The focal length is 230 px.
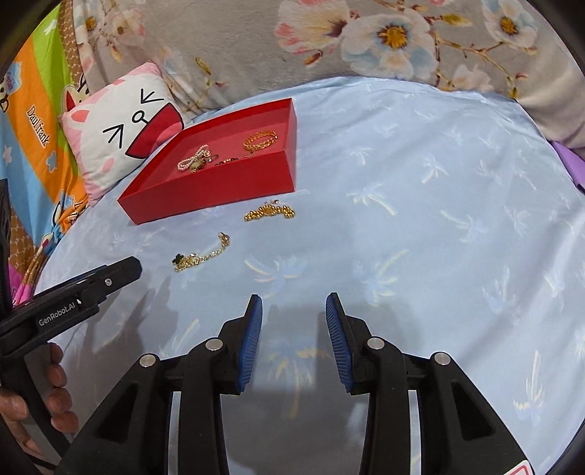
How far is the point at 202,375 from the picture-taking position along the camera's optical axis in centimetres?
6.1

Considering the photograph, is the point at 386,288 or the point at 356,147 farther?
the point at 356,147

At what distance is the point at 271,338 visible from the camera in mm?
139

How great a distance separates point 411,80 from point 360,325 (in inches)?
22.52

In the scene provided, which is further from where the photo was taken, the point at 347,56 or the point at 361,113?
the point at 347,56

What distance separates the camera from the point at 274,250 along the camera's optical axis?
18.9cm

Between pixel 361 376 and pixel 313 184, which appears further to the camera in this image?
pixel 313 184

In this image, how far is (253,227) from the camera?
21.3 cm

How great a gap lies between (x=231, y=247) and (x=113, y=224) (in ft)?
0.92

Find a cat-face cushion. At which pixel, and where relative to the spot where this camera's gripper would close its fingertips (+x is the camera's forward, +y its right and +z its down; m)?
[124, 131], offset (0.273, -0.431, -0.327)

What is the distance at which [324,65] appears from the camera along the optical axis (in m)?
0.41

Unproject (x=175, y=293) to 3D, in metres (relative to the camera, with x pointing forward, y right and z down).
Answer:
(0.180, -0.105, 0.042)

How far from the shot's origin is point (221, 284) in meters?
0.18

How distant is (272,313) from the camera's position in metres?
0.15

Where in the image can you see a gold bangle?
(260,140)

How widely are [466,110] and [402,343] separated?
17.11 inches

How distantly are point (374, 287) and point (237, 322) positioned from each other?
0.10m

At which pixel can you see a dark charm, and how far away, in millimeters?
[178, 259], 207 millimeters

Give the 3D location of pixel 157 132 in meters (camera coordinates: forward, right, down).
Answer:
(0.463, -0.359, -0.297)

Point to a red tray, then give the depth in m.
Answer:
(205, 193), 0.237 m

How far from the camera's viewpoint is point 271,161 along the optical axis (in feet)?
0.68
